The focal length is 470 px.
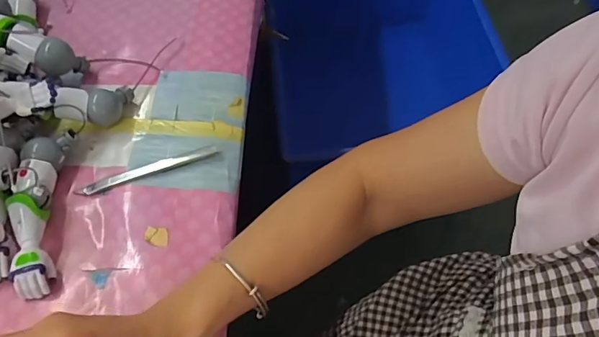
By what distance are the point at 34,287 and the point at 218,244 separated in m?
0.148

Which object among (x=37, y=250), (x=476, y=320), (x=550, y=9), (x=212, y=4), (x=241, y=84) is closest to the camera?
(x=37, y=250)

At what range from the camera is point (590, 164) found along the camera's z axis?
239 mm

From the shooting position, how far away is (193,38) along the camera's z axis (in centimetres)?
53.9

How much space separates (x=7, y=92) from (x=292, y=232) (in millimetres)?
300

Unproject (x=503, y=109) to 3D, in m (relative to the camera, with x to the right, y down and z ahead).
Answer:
(0.126, -0.036, 0.290)

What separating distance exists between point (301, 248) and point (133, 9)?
37.9 centimetres

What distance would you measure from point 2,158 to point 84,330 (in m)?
0.241

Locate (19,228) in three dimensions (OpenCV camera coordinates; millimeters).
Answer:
(-234, 50, 392)

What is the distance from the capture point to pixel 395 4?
1.186 meters

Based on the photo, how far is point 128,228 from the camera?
0.413 metres

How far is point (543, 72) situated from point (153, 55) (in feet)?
1.335

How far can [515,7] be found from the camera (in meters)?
1.696

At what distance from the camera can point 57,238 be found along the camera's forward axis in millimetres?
419

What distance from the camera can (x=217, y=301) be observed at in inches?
12.78

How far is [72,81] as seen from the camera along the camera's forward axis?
1.642 feet

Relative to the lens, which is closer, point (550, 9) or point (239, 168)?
point (239, 168)

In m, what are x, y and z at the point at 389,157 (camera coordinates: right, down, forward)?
(0.072, -0.009, 0.379)

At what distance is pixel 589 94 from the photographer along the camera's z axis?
23.7 cm

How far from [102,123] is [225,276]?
0.226m

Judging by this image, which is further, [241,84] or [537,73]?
[241,84]

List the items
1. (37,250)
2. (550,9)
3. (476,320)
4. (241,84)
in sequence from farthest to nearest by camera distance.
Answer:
1. (550,9)
2. (241,84)
3. (476,320)
4. (37,250)

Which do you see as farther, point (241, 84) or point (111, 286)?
point (241, 84)
